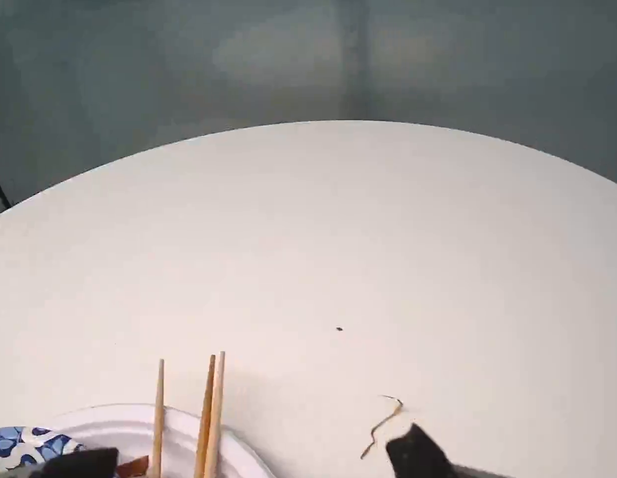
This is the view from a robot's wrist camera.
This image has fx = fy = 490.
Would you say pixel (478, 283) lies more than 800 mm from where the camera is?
no
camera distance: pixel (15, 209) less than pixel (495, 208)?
no
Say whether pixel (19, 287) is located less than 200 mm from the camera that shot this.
no
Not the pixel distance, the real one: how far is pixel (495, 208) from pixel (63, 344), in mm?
429
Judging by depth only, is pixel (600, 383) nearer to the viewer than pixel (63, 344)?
yes
